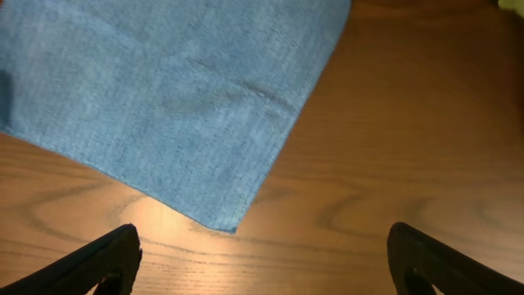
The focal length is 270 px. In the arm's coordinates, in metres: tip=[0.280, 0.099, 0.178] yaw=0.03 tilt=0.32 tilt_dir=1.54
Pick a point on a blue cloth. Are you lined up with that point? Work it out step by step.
Blue cloth: pixel (157, 87)
Going straight down, the gripper lands at: (257, 160)
Offset right in the image ≈ -0.102 m
Offset up in the image ≈ 0.076 m
Image right, in the arm's axes = (cos(yaw), sin(yaw)) = (cos(0.03), sin(0.03)) = (1.000, 0.030)
Image up, in the arm's axes = (-sin(yaw), cos(yaw)) = (-0.030, 1.000)
Move = offset right · image right + offset up · image up = -0.102 · (1.000, 0.030) + 0.076 · (-0.030, 1.000) = (-0.104, 0.073) m
Goal = tip + move = (0.280, 0.099) + (-0.104, 0.073) = (0.176, 0.172) m
Length of the move = √((-0.104)² + 0.073²) = 0.127 m
Lined up (within 0.02 m)? 0.127 ≥ 0.02, so no
